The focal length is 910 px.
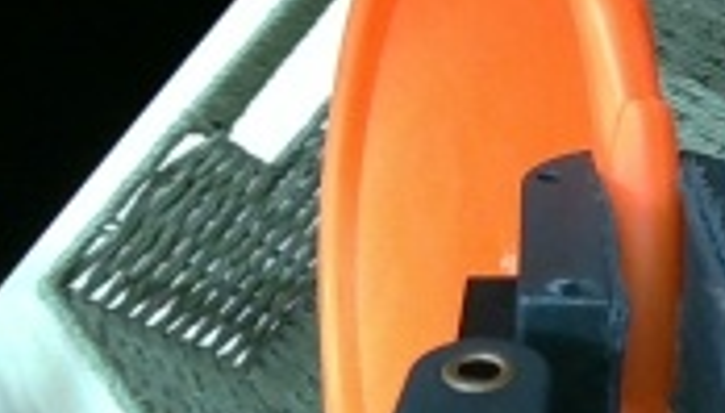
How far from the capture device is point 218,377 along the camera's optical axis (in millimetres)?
407

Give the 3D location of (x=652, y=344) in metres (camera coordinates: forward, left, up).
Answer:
(0.085, -0.028, -0.013)

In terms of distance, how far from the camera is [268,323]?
1.448ft

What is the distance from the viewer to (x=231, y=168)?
38.9cm

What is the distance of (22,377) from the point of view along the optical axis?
1.857 ft

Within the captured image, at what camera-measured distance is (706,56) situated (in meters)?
0.369

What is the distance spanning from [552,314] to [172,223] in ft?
1.066

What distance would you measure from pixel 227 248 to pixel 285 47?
0.090 m

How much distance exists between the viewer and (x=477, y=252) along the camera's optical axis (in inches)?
7.85

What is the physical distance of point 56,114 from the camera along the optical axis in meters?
1.078

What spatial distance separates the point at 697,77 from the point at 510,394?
1.096ft

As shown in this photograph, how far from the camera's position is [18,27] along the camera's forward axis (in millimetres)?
1026

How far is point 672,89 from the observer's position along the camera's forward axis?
0.371m

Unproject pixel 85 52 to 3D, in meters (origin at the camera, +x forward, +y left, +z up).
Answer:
(1.065, 0.296, 0.171)

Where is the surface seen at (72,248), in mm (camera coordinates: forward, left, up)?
(372, 107, -15)
